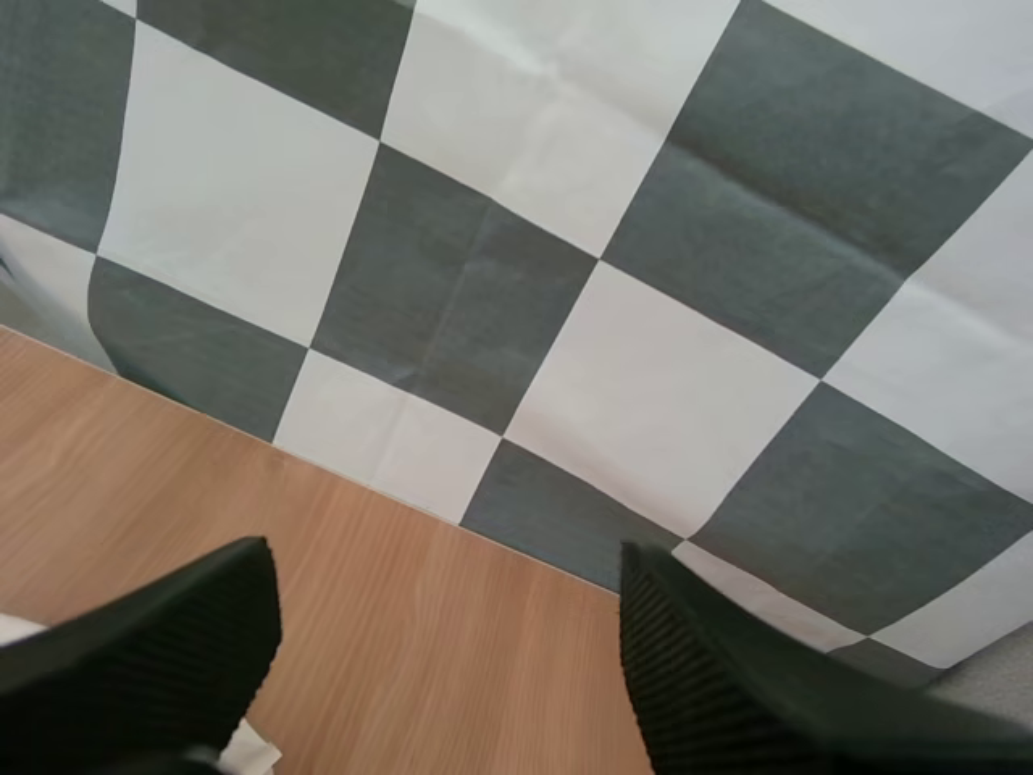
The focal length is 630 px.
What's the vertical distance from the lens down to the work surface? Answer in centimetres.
The camera is at 39.0 centimeters.
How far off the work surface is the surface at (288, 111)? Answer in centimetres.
It's 22.3 centimeters up.
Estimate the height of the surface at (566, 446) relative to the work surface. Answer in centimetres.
It's 10.2 centimeters up.
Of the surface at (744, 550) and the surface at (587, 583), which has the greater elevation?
The surface at (744, 550) is higher.
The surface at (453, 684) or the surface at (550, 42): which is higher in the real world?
It's the surface at (550, 42).
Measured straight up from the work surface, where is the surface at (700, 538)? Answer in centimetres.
It's 8.8 centimeters up.
